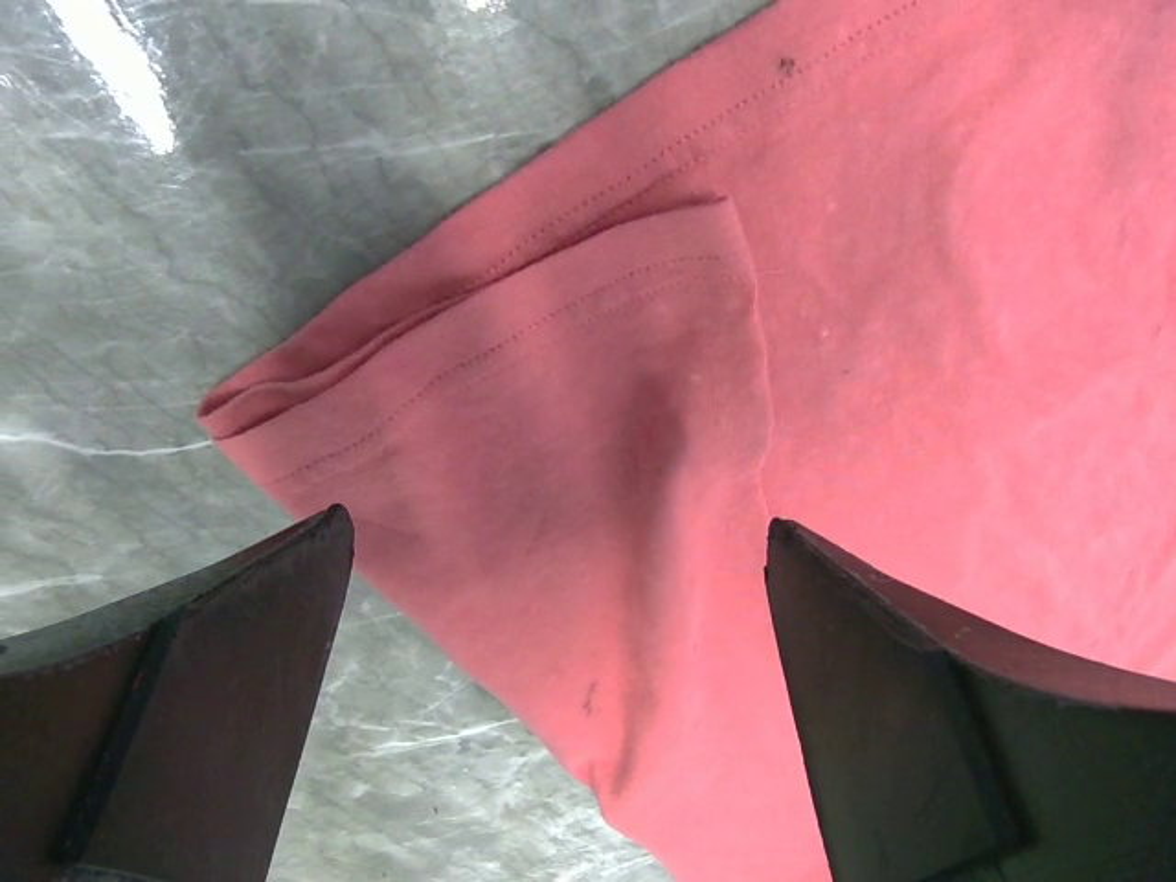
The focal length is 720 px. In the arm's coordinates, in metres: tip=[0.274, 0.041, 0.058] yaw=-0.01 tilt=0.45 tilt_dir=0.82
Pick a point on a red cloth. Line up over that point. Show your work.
Red cloth: pixel (842, 283)
Where the gripper would land: (508, 420)
Offset right in the picture ≈ 0.093 m
Offset up in the picture ≈ 0.030 m
Picture right, in the arm's axes = (cos(yaw), sin(yaw)) = (cos(-0.01), sin(-0.01)) = (1.000, -0.010)
Picture up, in the arm's axes = (-sin(yaw), cos(yaw)) = (0.010, 1.000)
Move = offset right · picture right + offset up · picture up = 0.093 · (1.000, -0.010) + 0.030 · (0.010, 1.000) = (0.093, 0.029) m
New position = tip + move = (0.274, 0.041) + (0.093, 0.029) = (0.367, 0.070) m
Length of the move = √(0.093² + 0.029²) = 0.097 m
Lined up already (within 0.02 m)? 0.097 ≥ 0.02, so no
